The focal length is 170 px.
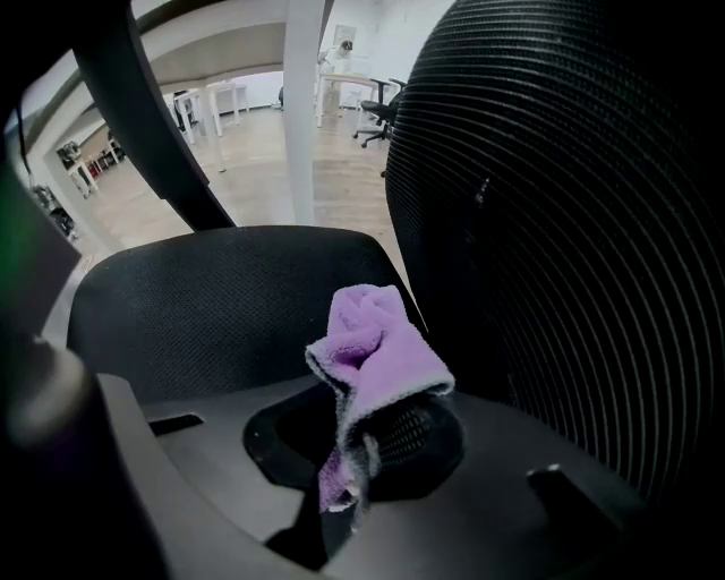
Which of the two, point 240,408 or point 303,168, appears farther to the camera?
point 303,168

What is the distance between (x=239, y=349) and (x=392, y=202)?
0.156 meters

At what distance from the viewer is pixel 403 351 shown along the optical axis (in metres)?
0.083

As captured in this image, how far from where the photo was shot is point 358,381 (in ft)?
0.271

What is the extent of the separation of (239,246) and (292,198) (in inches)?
12.59

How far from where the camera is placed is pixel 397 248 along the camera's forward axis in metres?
0.831

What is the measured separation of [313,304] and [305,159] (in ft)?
1.086

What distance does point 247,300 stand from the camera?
4.23 inches

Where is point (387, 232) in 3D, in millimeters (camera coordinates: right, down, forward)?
(126, -288, 876)

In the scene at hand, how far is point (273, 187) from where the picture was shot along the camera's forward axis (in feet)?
3.047

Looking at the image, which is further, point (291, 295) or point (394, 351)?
point (291, 295)

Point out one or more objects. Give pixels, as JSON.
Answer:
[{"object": "mesh backrest", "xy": [566, 225]}]

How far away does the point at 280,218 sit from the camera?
810mm

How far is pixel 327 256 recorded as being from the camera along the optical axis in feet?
0.457

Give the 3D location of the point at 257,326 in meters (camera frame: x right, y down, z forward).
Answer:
(-0.071, 0.026, 0.103)

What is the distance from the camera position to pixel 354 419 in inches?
2.78

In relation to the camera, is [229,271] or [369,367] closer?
[369,367]

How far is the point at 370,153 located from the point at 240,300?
185.9 centimetres
